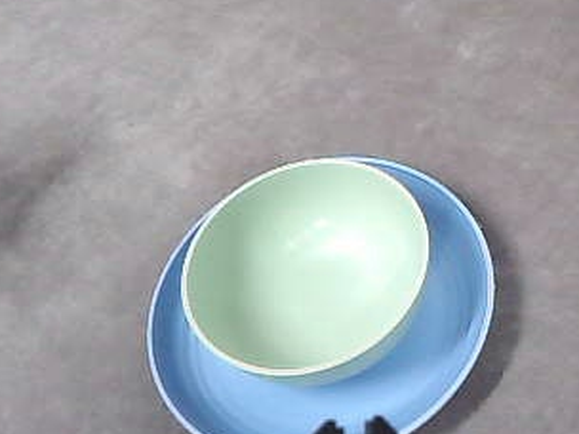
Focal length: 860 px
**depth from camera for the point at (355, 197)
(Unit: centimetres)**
48.8

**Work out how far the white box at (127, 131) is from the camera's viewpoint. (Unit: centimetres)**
White box not visible.

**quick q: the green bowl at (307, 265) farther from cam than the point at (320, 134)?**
No.

